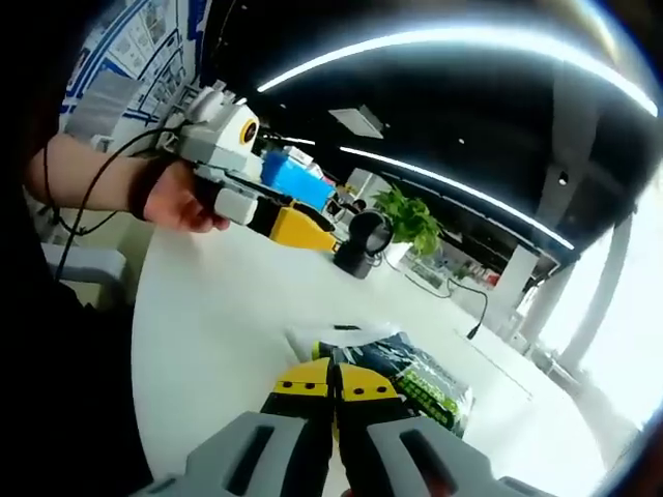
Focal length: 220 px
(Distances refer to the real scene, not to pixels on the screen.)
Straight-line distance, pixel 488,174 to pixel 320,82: 11.0 feet.
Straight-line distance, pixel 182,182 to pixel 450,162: 13.7 feet.
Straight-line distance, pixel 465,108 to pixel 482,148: 2.5 feet.
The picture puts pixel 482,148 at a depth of 8.1 feet.
